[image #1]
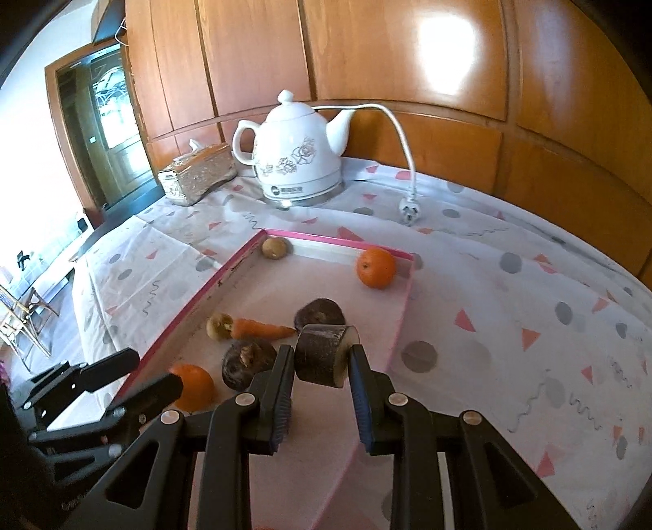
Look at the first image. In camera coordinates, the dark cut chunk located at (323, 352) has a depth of 113 millimetres.
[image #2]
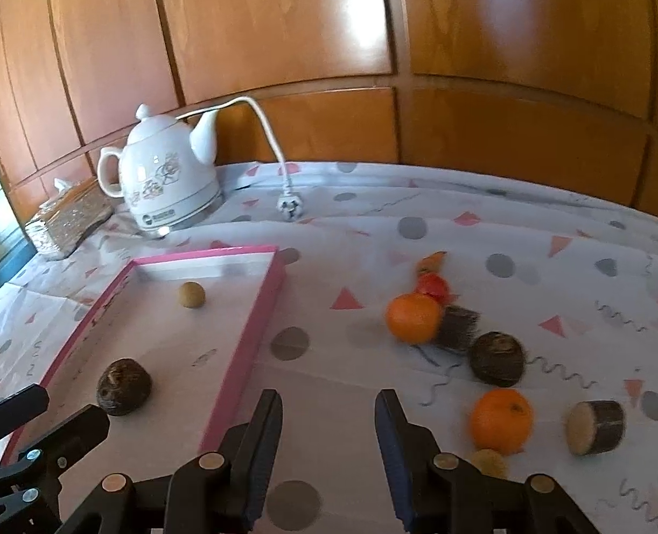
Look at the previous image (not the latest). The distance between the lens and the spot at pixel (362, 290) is 246 millimetres.
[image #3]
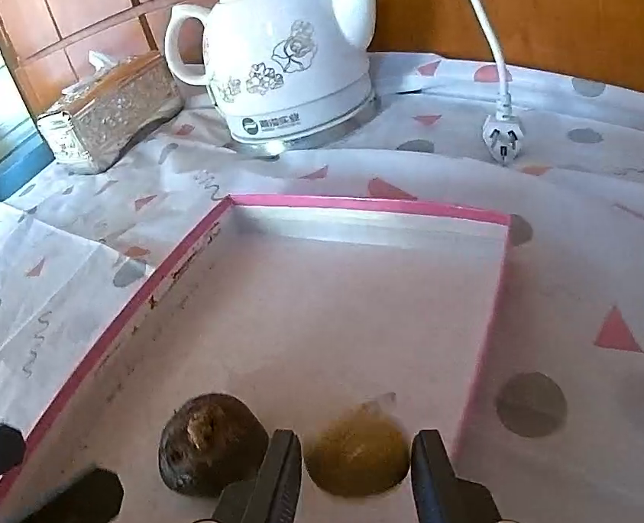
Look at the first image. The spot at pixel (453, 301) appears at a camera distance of 228 millimetres.
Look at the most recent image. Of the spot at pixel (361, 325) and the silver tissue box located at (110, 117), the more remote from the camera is the silver tissue box located at (110, 117).
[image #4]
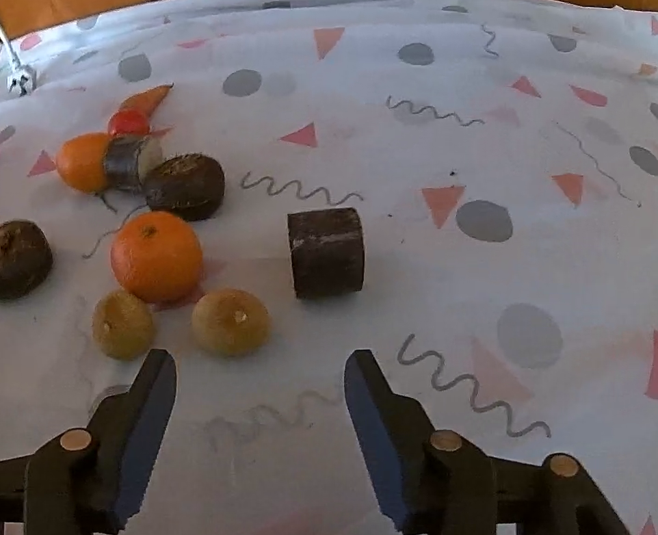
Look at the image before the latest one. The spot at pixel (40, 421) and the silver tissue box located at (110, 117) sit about 441 millimetres from each other.
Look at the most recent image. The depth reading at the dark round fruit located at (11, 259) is 161 millimetres.
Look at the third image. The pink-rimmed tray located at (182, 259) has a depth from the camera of 282 millimetres.
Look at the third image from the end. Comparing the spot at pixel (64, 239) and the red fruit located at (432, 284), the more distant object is the spot at pixel (64, 239).
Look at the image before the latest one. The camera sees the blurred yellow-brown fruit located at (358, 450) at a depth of 105 millimetres.
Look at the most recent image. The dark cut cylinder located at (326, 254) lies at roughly 154 millimetres from the camera.
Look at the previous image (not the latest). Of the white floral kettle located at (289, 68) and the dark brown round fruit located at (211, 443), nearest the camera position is the dark brown round fruit.
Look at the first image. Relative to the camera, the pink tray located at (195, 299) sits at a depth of 229 millimetres.
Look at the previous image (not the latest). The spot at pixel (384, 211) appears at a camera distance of 265 millimetres.
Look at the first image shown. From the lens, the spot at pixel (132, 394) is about 95 millimetres away.
